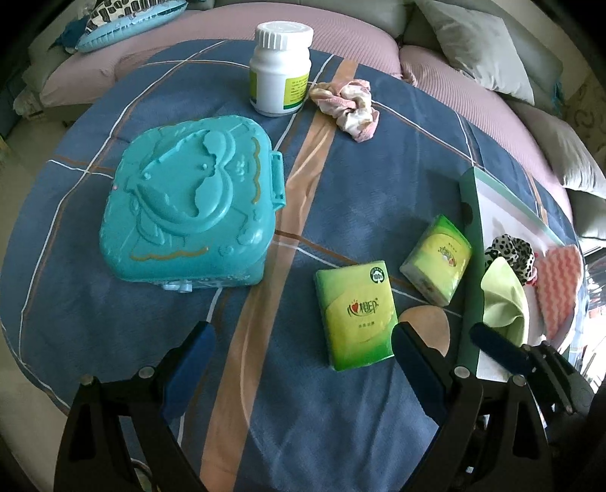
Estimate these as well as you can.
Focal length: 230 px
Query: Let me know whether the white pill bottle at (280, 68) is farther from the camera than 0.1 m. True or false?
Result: True.
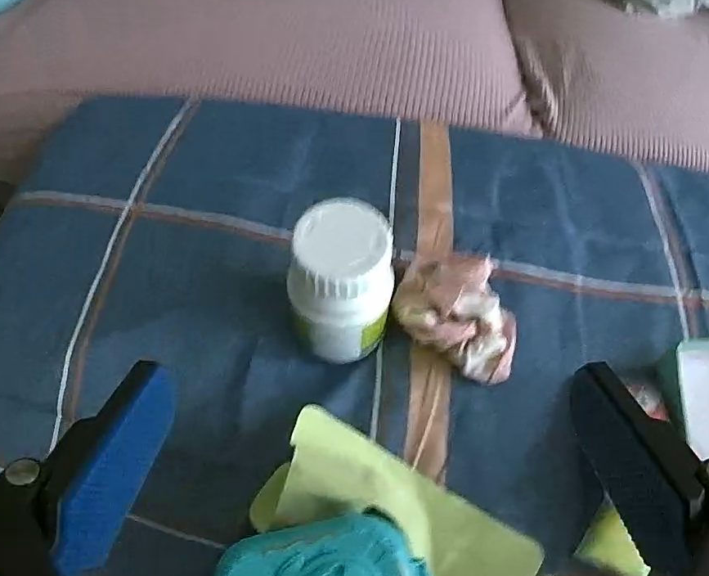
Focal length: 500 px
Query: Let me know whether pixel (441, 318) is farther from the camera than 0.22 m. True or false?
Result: True.
